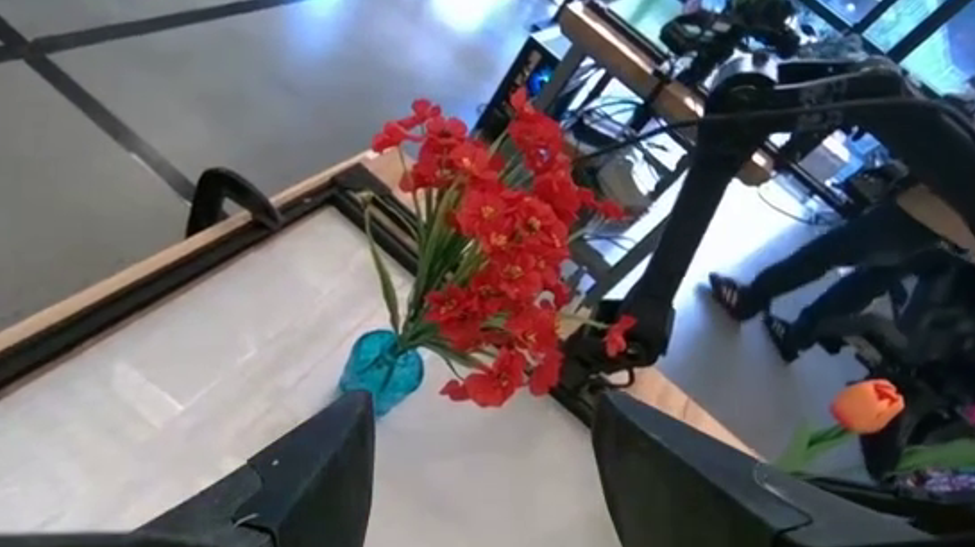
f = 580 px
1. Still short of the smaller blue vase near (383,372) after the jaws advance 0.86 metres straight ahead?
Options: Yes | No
No
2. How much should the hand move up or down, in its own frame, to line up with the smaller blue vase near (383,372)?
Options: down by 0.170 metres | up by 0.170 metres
down by 0.170 metres
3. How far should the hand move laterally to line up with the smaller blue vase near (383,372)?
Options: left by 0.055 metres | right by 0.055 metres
left by 0.055 metres
